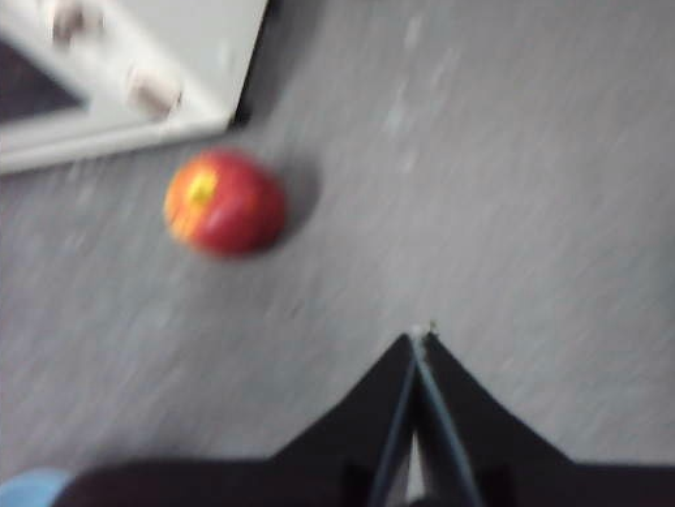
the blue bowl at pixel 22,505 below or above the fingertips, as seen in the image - below
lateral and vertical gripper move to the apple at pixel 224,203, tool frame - left by 12.3 cm, then down by 4.5 cm
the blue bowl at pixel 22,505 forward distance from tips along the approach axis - 14.1 cm
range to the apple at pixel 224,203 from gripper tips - 27.5 cm
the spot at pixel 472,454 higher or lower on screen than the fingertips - lower
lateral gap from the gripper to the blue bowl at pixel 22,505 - left by 22.7 cm
